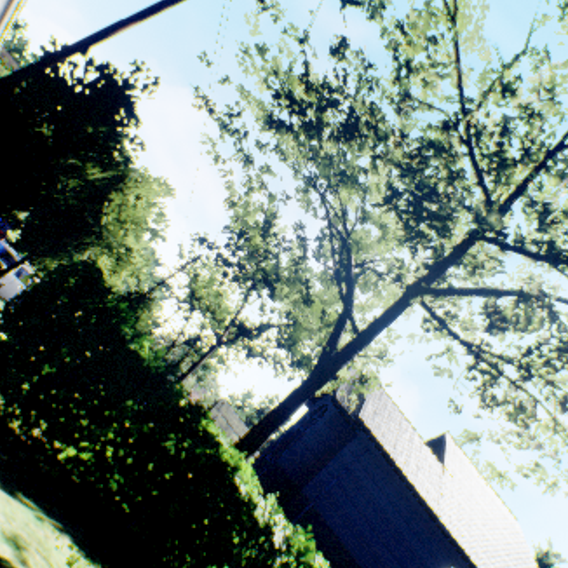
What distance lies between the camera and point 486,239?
12.0m

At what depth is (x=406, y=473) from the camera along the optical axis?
73.5ft

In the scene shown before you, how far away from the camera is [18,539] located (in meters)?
7.47

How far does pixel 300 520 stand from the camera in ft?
70.3

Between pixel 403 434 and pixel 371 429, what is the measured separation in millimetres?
2704

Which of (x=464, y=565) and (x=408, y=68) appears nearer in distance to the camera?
(x=408, y=68)

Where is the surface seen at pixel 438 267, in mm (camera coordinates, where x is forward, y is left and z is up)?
(12699, -3647, 424)

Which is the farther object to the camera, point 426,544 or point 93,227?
point 426,544

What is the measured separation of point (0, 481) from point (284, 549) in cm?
589

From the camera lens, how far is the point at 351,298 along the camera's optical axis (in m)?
15.7

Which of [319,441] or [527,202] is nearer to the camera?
[527,202]

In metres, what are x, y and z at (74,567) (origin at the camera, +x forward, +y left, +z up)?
(7.75, 2.66, -3.62)

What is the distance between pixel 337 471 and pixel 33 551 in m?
15.9

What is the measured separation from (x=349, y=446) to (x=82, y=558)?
14.8 meters

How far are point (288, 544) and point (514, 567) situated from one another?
58.1ft

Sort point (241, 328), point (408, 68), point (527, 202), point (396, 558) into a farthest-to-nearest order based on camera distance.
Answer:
1. point (241, 328)
2. point (396, 558)
3. point (408, 68)
4. point (527, 202)

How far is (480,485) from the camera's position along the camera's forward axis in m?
27.5

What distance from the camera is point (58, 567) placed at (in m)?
7.69

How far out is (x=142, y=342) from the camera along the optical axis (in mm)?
12123

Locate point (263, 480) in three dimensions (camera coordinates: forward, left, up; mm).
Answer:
(21922, 601, -7334)

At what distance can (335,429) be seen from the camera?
74.8 ft

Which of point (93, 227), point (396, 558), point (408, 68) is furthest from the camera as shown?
point (396, 558)

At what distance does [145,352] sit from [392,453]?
1377 cm
